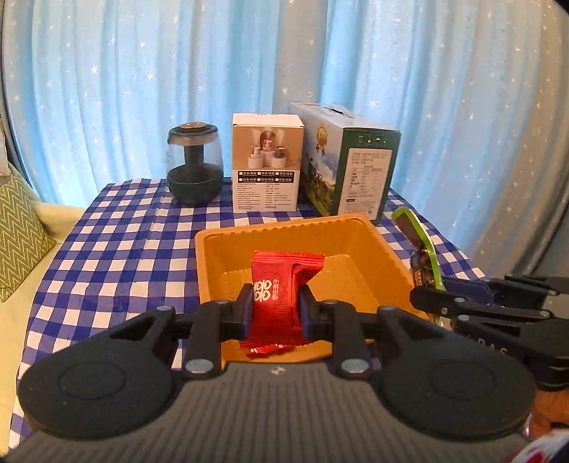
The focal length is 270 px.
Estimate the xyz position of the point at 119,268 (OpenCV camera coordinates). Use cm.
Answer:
(-26.2, 7.1, 38.1)

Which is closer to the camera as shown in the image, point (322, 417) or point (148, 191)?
point (322, 417)

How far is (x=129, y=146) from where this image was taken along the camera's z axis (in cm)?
81.2

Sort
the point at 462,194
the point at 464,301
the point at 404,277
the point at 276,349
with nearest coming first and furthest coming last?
the point at 464,301
the point at 276,349
the point at 404,277
the point at 462,194

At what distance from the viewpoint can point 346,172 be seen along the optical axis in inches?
17.72

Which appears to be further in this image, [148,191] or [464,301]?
[148,191]

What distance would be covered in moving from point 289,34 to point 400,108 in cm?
37.5

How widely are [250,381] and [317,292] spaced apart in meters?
0.340

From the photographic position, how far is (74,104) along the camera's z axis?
0.711 meters

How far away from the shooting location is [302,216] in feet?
1.819

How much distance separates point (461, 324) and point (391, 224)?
0.462 metres

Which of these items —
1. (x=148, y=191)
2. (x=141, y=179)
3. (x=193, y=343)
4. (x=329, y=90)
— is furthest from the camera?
(x=329, y=90)

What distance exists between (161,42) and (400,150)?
2.751 feet

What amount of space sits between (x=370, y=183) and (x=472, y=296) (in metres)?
0.342

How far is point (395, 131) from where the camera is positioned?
427 mm

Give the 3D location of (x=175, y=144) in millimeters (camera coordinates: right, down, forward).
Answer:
(-208, -165, 498)

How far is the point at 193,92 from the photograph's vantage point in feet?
2.253

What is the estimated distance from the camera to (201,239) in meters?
0.358

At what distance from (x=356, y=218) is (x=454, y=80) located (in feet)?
2.079

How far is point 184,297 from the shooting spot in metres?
0.356

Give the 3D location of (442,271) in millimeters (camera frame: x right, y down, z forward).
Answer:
(313, 88, 428)

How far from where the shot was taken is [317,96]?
0.643m

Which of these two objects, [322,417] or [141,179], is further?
[141,179]
